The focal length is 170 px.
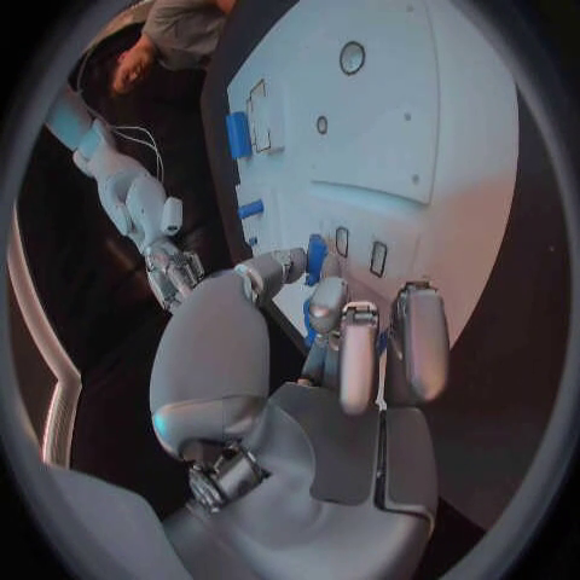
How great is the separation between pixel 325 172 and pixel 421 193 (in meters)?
0.08

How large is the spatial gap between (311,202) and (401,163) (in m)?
0.10

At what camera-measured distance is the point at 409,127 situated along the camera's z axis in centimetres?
6.3

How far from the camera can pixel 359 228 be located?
0.410ft

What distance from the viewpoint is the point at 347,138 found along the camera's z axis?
0.10m

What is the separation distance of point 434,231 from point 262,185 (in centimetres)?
22.2

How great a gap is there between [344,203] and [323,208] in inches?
1.04

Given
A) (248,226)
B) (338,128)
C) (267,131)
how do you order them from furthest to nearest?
(248,226), (267,131), (338,128)

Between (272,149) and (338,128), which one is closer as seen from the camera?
(338,128)

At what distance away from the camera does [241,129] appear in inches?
7.48

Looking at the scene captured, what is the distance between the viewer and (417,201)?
82 millimetres

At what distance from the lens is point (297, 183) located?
0.17 metres

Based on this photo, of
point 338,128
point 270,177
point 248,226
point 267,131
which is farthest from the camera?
point 248,226

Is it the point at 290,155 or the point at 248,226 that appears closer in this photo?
the point at 290,155

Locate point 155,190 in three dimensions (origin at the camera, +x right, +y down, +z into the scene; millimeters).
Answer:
(-246, -142, 212)

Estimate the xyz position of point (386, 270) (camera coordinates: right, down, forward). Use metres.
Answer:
(0.073, -0.012, 0.117)

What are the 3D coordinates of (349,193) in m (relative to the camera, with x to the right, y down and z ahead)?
(0.046, -0.063, 0.123)

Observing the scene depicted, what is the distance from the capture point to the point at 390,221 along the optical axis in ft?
0.33

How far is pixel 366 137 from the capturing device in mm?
87

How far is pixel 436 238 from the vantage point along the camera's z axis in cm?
8.0

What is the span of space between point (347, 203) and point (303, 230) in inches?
2.72

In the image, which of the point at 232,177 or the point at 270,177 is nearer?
the point at 270,177

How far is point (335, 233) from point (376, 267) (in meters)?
0.05
